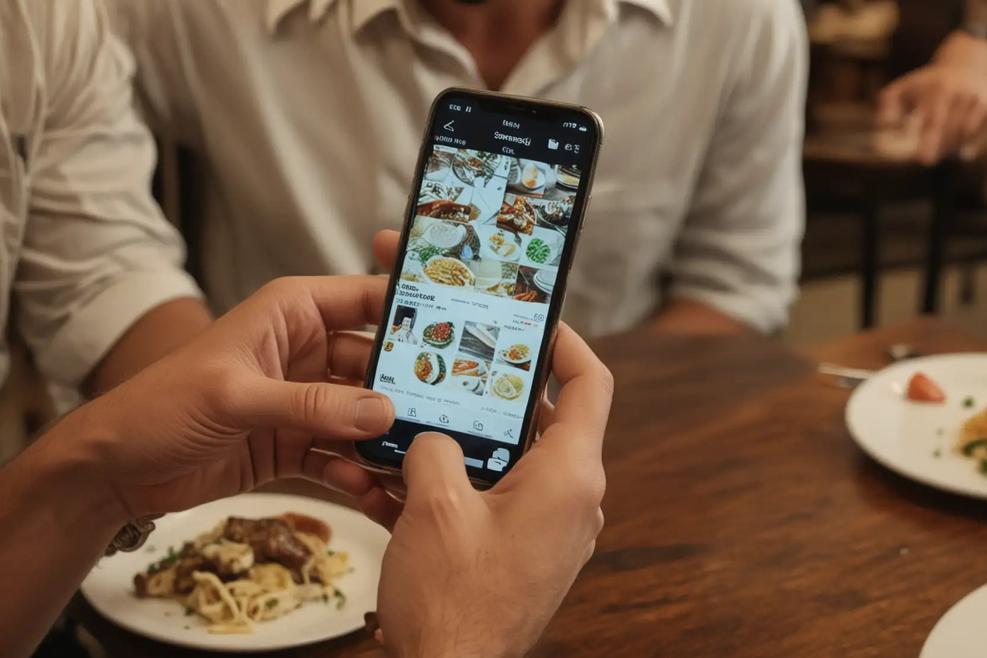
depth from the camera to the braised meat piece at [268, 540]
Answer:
127 cm.
